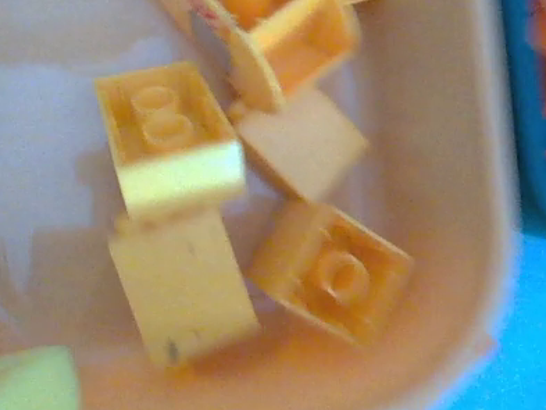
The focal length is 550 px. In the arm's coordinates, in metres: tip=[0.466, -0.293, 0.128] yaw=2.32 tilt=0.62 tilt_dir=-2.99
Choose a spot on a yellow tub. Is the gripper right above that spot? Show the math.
Yellow tub: at (466, 181)
Spot straight below the gripper: (224, 301)
Offset right in the picture ≈ 0.075 m
Offset up in the picture ≈ 0.034 m
Picture right, in the arm's axes = (cos(yaw), sin(yaw)) = (cos(2.32), sin(2.32)) = (-0.681, 0.732)
Picture up, in the arm's axes = (-sin(yaw), cos(yaw)) = (-0.732, -0.681)
Move = offset right * picture right + offset up * picture up = 0.075 * (-0.681, 0.732) + 0.034 * (-0.732, -0.681) = (-0.076, 0.032) m
Goal = tip + move = (0.466, -0.293) + (-0.076, 0.032) = (0.390, -0.261) m
Distance to move = sqrt((-0.076)^2 + 0.032^2) = 0.082 m
Lined up (within 0.02 m)? 0.082 >= 0.02, so no
